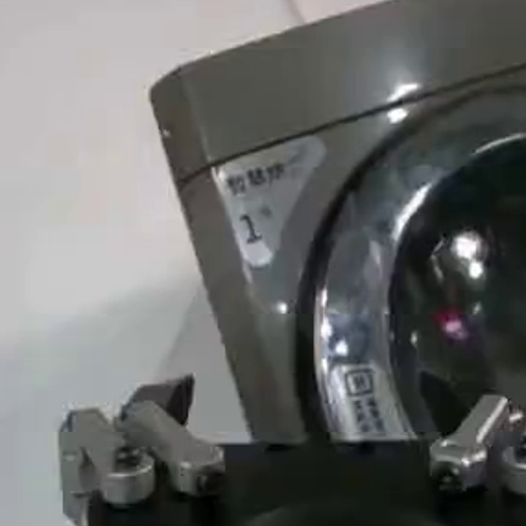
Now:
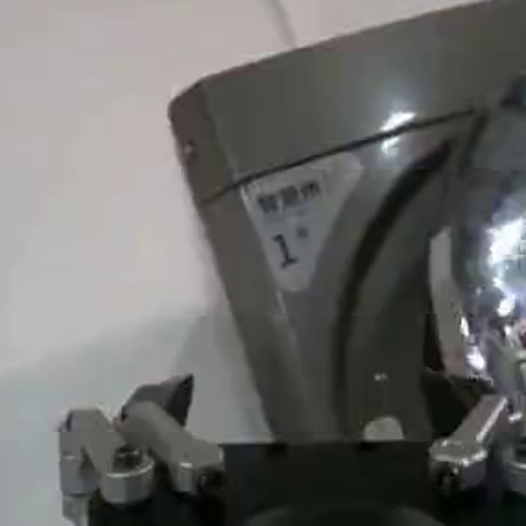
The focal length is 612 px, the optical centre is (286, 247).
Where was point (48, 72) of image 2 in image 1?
[56, 46]
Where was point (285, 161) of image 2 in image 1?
[253, 145]
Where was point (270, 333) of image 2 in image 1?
[237, 304]
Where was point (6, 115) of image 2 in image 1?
[17, 89]
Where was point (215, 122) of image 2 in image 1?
[191, 108]
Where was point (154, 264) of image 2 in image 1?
[159, 233]
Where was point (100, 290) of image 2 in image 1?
[108, 257]
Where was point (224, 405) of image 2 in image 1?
[225, 365]
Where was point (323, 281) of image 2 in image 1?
[286, 257]
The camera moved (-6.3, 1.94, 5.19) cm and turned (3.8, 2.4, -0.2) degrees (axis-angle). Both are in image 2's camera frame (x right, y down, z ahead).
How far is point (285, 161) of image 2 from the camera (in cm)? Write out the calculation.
Same point in image 1: (253, 145)
Lens distortion: small
Without the rotation = (253, 145) rotated by (-3.8, -2.4, 0.2) degrees = (228, 186)
Parallax in x = 228 - 285 = -57 px
Pixels from centre = 228 - 286 = -58 px
Depth = (focal length × move right - pixels from centre × move ahead) / parallax = (612 × (-6.3) - (-58) × 5.19) / (-57) = (-3855.6 - (-301.02)) / (-57) = -3554.58 / (-57) = 62.4 cm
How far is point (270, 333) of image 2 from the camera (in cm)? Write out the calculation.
Same point in image 1: (237, 304)
Lens distortion: small
Without the rotation = (237, 304) rotated by (-3.8, -2.4, 0.2) degrees = (210, 345)
Parallax in x = 210 - 270 = -60 px
Pixels from centre = 210 - 286 = -76 px
Depth = (focal length × move right - pixels from centre × move ahead) / parallax = (612 × (-6.3) - (-76) × 5.19) / (-60) = (-3855.6 - (-394.44)) / (-60) = -3461.16 / (-60) = 57.7 cm
